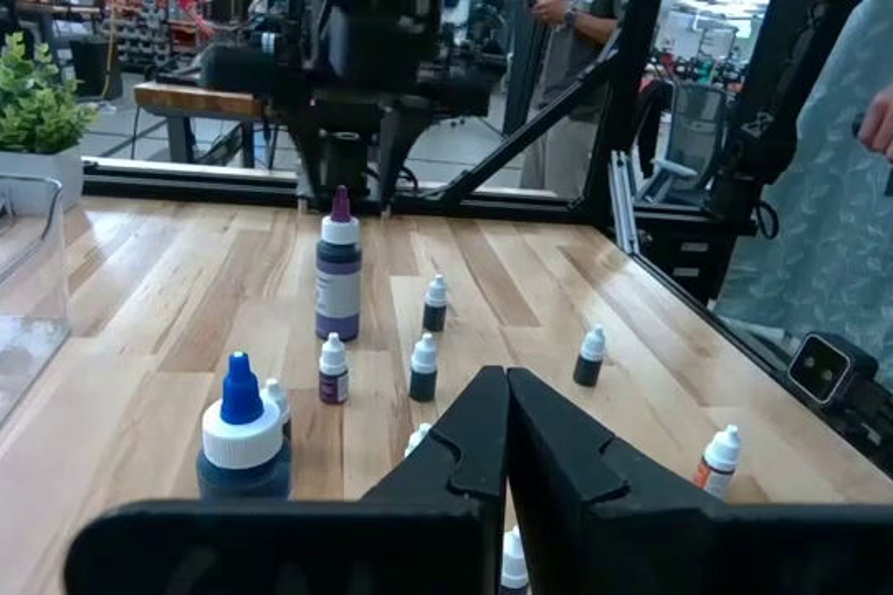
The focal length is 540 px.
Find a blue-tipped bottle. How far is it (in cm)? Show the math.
Pixel: (245, 461)
Edge pixels: (202, 427), (279, 423)
Span in pixels = √((279 − 202)² + (427 − 423)²) = 77 px
Actual span ≈ 2.6 cm
Distance = focal length × actual span ÷ span in pixels = 540 × 2.6 ÷ 77 = 18.2 cm
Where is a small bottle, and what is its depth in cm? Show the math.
Pixel: (594, 346)
Edge pixels: (583, 386), (598, 325)
Span in pixels = √((598 − 583)² + (386 − 325)²) = 63 px
Actual span ≈ 4.9 cm
Distance = focal length × actual span ÷ span in pixels = 540 × 4.9 ÷ 63 = 42.0 cm
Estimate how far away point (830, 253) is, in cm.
180.0
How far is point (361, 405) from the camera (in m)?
0.361
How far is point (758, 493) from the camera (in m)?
0.334
